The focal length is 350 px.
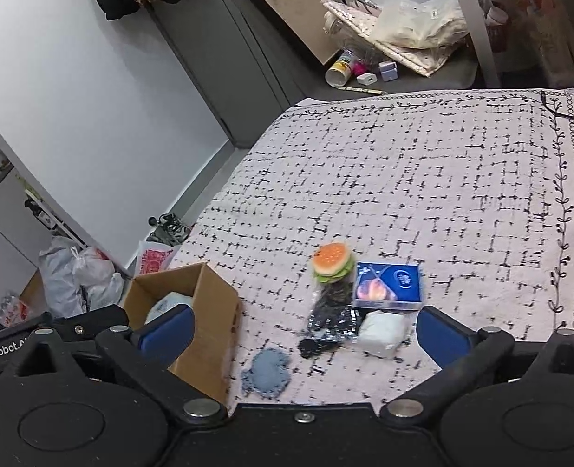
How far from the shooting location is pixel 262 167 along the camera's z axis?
27.09 inches

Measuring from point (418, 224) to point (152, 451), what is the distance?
0.419 meters

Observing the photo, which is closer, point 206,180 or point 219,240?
point 219,240

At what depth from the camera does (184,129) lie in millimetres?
1622

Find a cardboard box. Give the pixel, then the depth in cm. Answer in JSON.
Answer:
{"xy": [219, 308], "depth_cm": 42.5}

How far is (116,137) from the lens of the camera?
1355mm

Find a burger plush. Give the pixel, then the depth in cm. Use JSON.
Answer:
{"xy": [331, 260], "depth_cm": 41.1}

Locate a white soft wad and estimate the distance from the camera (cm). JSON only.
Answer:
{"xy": [382, 331], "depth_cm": 31.4}

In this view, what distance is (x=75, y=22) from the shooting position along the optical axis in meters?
1.068

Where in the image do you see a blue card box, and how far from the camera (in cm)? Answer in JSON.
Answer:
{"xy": [387, 285], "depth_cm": 34.5}

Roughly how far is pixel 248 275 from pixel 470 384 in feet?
1.528

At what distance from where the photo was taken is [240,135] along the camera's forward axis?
1.798m

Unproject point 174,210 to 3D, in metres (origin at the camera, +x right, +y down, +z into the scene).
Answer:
(-0.543, -0.106, 1.612)

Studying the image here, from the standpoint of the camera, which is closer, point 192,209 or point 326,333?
point 326,333

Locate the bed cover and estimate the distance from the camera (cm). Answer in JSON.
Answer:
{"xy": [433, 178], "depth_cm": 45.9}

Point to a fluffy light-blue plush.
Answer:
(166, 305)

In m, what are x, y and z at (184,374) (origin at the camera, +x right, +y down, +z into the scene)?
(-0.111, 0.151, 0.340)

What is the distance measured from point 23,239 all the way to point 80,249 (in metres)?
1.068

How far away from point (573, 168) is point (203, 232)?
613mm

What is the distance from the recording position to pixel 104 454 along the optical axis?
4.1 cm

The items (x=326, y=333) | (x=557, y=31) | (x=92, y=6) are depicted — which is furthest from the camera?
(x=92, y=6)

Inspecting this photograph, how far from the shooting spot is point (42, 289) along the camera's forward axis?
1930mm

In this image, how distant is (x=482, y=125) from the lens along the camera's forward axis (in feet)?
1.521
